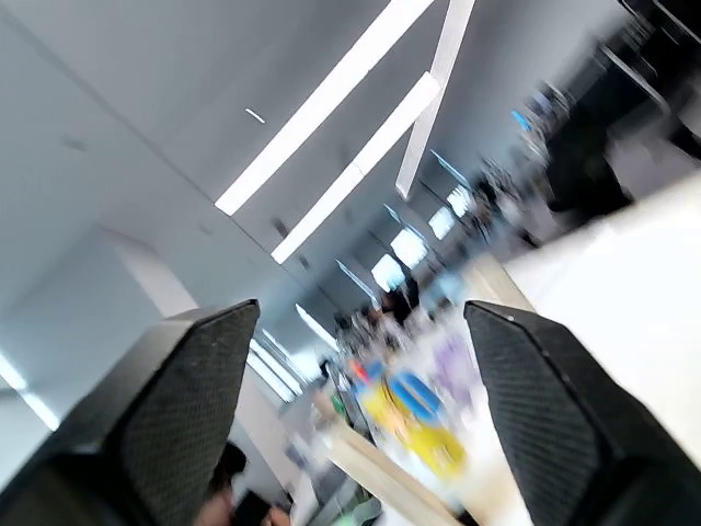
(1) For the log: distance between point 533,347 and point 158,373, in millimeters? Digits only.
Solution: 68
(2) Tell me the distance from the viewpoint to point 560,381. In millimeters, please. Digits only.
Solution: 57
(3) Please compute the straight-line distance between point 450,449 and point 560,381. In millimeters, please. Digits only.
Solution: 573
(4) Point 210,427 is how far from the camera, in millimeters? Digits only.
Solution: 71
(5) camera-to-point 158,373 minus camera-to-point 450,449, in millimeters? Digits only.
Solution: -497
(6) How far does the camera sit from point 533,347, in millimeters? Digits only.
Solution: 64
